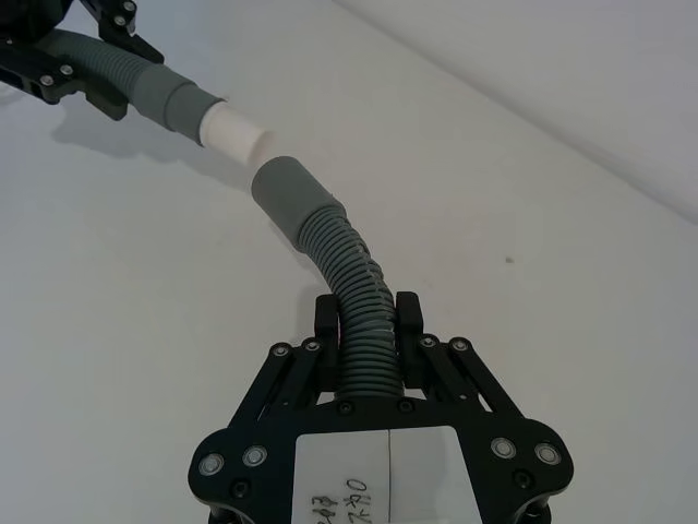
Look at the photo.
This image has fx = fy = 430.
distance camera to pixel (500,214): 28 cm
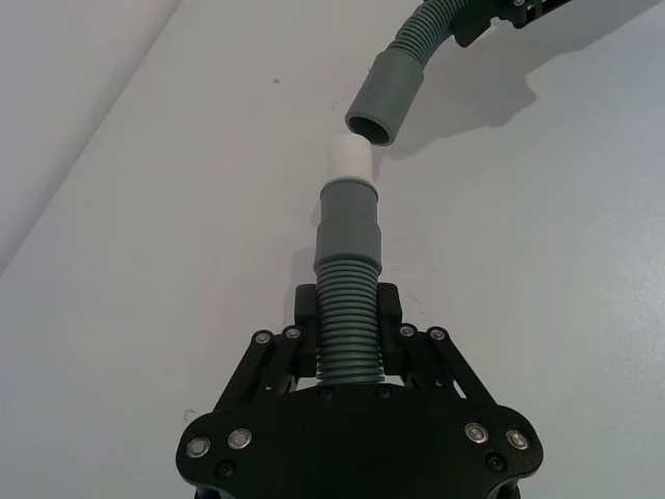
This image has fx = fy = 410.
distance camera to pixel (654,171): 22 cm
